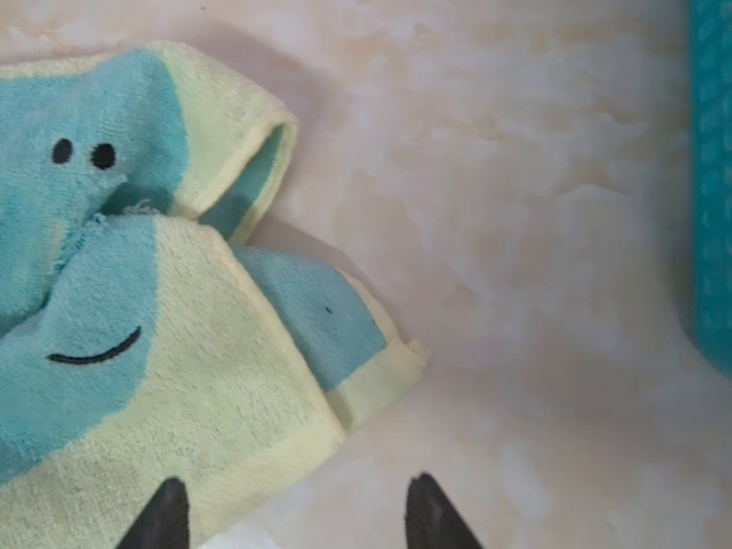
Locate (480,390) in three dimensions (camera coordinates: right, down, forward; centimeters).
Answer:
(4.0, 4.0, 18.8)

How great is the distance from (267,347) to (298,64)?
0.357 ft

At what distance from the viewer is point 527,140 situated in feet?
0.64

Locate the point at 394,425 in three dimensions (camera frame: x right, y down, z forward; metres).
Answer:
(0.009, 0.052, 0.184)

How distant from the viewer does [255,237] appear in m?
0.18

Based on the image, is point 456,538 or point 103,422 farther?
point 103,422

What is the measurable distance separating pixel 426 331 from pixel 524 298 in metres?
0.04

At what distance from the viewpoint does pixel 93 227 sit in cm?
14.7

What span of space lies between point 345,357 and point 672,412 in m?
0.12

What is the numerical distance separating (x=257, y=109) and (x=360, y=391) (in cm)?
10.4

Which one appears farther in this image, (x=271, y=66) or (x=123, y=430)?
(x=271, y=66)

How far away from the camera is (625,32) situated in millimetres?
200

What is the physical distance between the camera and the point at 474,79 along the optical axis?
0.19m

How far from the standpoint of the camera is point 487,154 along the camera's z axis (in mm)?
193

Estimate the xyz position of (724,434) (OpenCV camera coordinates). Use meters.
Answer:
(0.125, 0.052, 0.195)

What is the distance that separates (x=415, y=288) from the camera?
0.19 metres

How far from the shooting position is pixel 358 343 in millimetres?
179

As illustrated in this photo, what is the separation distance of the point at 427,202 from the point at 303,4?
3.73 inches

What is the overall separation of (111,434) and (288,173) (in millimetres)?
114

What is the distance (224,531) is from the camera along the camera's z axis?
6.96 inches

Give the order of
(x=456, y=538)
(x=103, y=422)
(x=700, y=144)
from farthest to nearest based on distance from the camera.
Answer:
1. (x=700, y=144)
2. (x=103, y=422)
3. (x=456, y=538)

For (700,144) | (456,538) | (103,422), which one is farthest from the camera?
(700,144)
